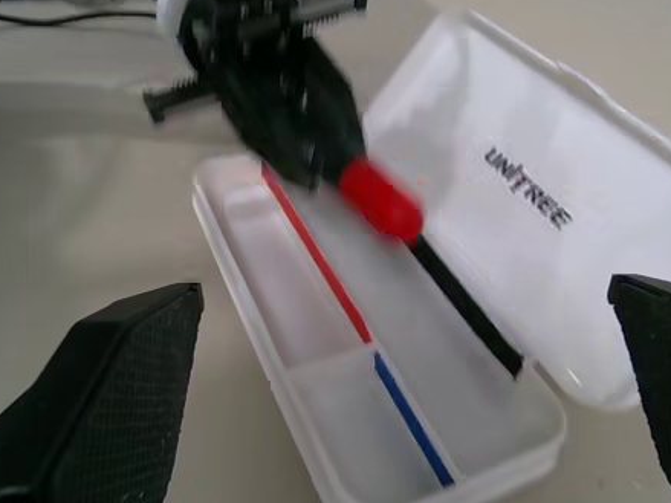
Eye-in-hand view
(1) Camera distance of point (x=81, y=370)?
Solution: approximately 6.7 cm
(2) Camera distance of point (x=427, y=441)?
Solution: approximately 21.2 cm
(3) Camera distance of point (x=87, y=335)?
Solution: approximately 7.3 cm
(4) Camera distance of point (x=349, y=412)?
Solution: approximately 22.3 cm
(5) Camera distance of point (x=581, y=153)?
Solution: approximately 25.2 cm
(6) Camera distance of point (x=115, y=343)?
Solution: approximately 7.2 cm
